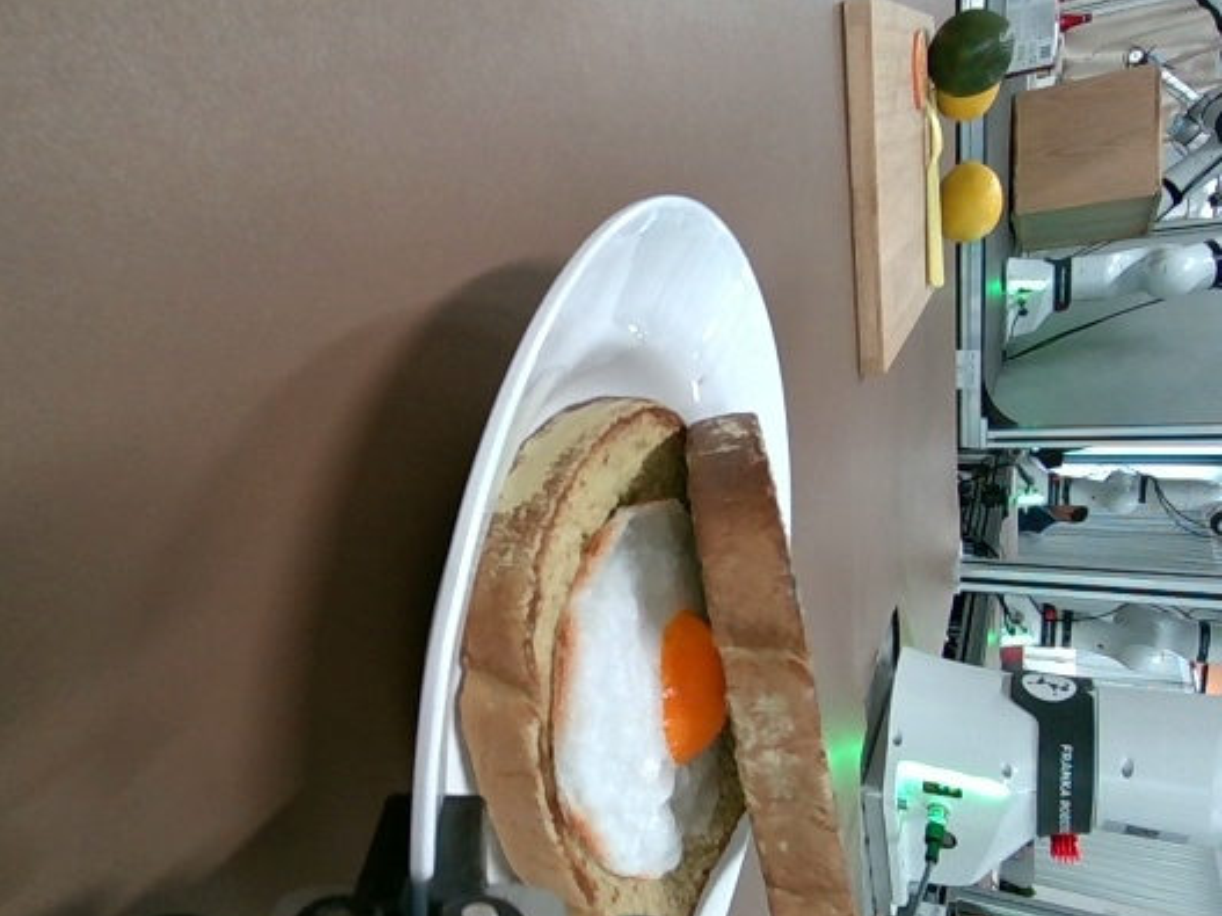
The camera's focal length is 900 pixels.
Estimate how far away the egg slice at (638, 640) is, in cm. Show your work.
Real size: about 8.4 cm
Edge pixels: (638, 506), (638, 877)
Size in the image = 877 - 506 = 371 px
Distance = focal length * real size / size in the image = 900 * 8.4 / 371 = 20.4 cm
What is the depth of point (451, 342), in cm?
20.0
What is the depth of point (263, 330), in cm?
15.2
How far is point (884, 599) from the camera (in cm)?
75.1
